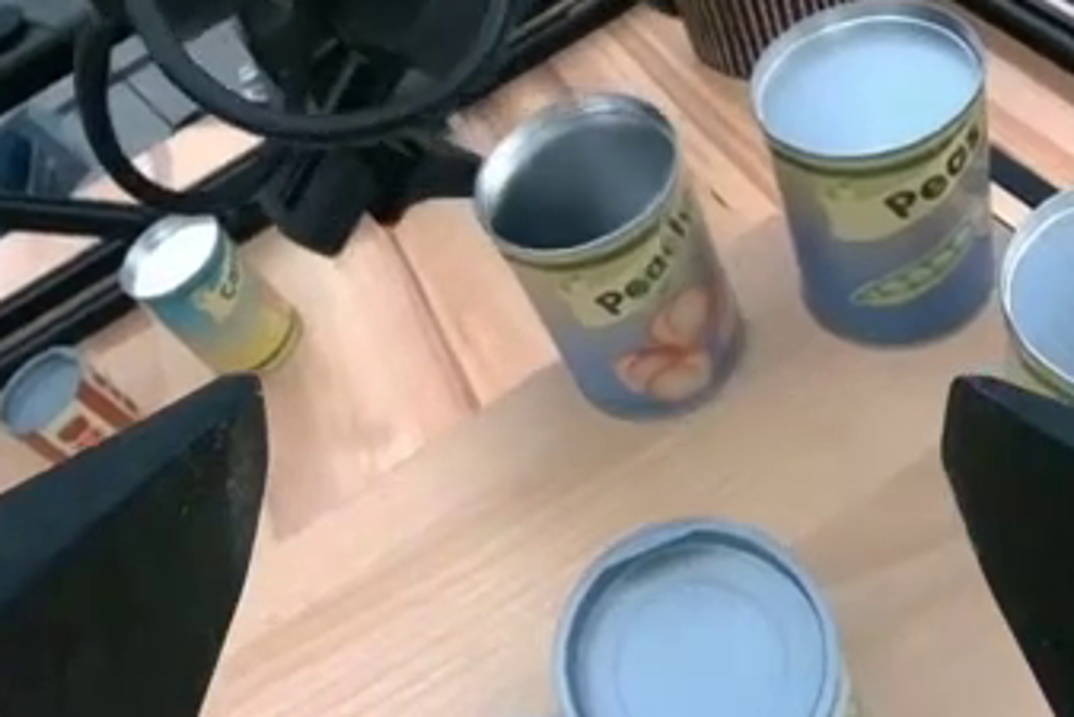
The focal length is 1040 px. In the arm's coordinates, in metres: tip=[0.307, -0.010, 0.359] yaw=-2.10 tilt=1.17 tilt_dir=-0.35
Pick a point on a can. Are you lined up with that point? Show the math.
Can: at (610, 278)
Going straight down, the gripper lands: below the picture
Offset right in the picture ≈ -0.042 m
Offset up in the picture ≈ 0.155 m
Picture right, in the arm's axes = (cos(yaw), sin(yaw)) = (cos(-2.10), sin(-2.10)) = (-0.505, -0.863)
Picture up, in the arm's axes = (-sin(yaw), cos(yaw)) = (0.863, -0.505)
Move = offset right · picture right + offset up · picture up = -0.042 · (-0.505, -0.863) + 0.155 · (0.863, -0.505) = (0.155, -0.042) m
Goal = tip + move = (0.307, -0.010) + (0.155, -0.042) = (0.462, -0.052) m
Distance to move = √(0.155² + (-0.042)²) = 0.161 m
Lined up (within 0.02 m)? 0.161 ≥ 0.02, so no
